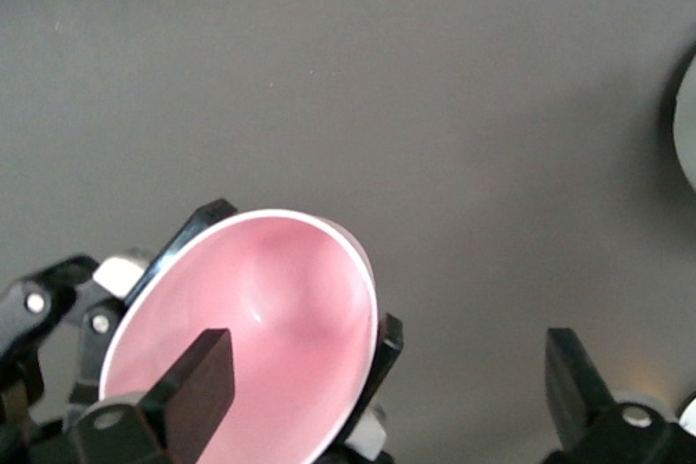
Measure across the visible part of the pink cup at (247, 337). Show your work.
True span ≈ 7.0 cm
Edges: (172, 262), (338, 428)
Apparent span = √((338 - 172)² + (428 - 262)²) = 235 px
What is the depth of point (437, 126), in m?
0.57
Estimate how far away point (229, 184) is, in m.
0.57
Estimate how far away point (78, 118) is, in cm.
54.0
